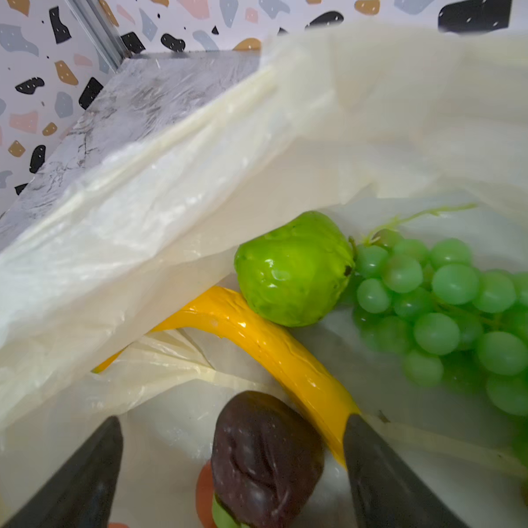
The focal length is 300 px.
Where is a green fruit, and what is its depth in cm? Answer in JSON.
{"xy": [294, 266], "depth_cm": 16.1}
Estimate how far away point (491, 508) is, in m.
0.145
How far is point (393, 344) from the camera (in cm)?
15.5
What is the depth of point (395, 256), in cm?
15.6
